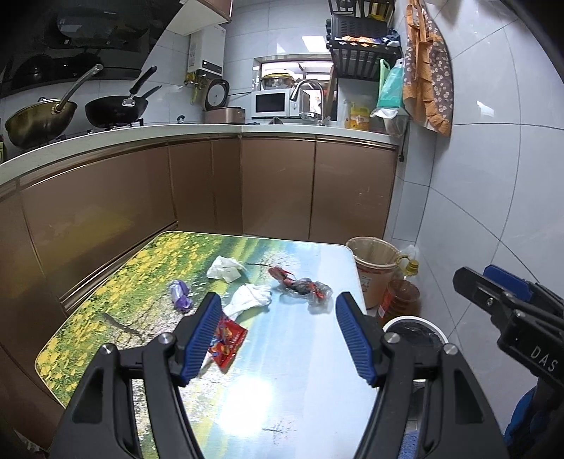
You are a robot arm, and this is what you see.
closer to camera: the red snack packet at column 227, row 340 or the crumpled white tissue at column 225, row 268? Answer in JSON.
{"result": "red snack packet"}
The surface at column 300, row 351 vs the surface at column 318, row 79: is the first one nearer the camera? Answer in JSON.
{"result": true}
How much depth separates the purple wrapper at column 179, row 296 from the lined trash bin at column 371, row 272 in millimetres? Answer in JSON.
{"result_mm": 489}
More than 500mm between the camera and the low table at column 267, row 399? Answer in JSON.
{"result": false}
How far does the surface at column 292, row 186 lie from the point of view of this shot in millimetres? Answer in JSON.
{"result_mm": 1233}
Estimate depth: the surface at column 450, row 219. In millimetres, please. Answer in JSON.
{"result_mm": 617}
